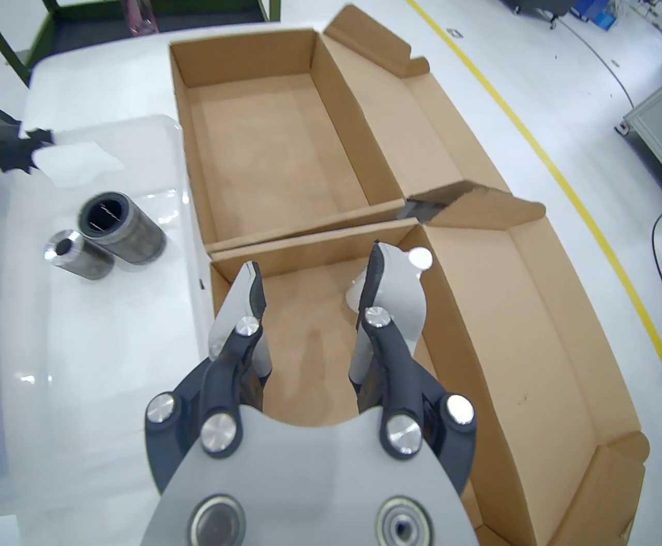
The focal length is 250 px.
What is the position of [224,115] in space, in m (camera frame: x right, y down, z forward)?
(-0.148, -0.221, 0.360)

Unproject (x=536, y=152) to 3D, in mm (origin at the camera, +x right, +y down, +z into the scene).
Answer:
(1291, -669, 1401)

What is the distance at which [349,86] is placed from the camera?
31.8 centimetres

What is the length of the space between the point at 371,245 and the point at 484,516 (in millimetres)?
308

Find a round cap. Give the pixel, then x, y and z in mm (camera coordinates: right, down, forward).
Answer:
(420, 259), at (63, -2, 160)

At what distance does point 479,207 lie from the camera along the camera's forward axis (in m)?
0.266

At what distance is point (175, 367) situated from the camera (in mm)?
250

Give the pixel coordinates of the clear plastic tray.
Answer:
(170, 122)

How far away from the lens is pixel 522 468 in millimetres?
193

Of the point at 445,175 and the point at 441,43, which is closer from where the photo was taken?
the point at 445,175

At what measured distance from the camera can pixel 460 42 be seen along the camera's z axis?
173.1cm

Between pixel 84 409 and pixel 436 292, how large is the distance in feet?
1.228

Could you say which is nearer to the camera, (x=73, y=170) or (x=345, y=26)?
(x=73, y=170)

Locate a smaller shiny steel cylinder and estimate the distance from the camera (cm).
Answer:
[77, 254], 22.5 cm

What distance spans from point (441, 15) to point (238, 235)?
9.111ft

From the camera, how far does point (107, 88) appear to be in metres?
0.360

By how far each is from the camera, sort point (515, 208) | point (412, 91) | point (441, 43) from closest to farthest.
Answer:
1. point (515, 208)
2. point (412, 91)
3. point (441, 43)

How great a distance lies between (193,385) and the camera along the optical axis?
7.8cm

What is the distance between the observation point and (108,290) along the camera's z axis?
26.6 centimetres

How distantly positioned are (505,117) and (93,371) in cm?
212.0

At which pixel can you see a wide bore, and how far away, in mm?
[121,228], 217 mm
